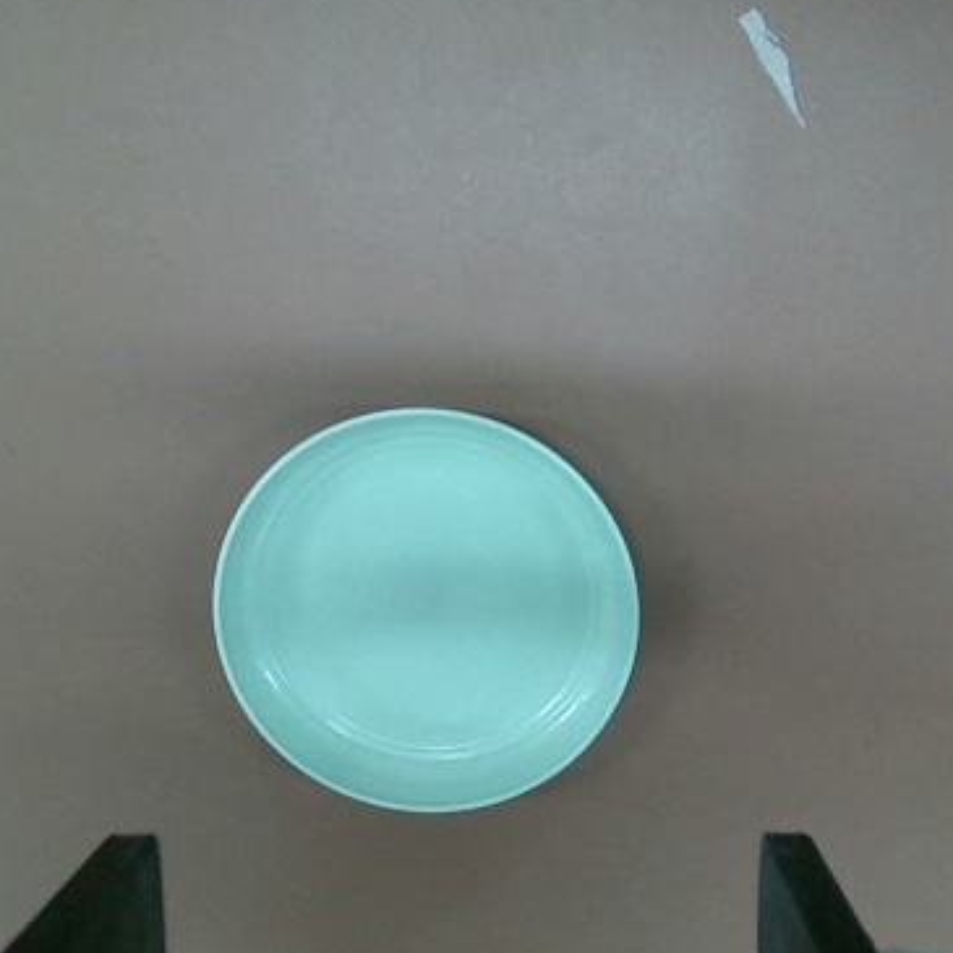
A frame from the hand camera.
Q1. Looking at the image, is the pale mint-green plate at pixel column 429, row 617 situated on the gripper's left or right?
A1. Left

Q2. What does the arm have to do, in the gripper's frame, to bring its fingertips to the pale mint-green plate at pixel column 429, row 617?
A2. Left: 1.5 inches, down: 1.4 inches, forward: 12.9 inches

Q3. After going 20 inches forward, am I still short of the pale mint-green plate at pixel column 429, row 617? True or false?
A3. False

